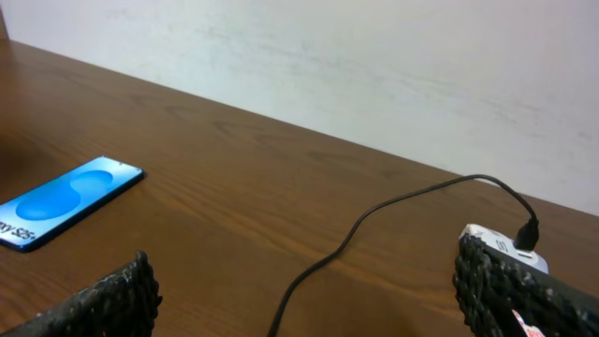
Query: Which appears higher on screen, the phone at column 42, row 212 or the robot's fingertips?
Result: the phone at column 42, row 212
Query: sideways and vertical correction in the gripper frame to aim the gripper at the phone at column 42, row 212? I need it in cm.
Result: 26.7 left and 10.2 down
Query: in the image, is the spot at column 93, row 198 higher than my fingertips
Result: yes
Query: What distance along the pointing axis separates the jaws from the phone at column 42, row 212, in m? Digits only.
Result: 0.192
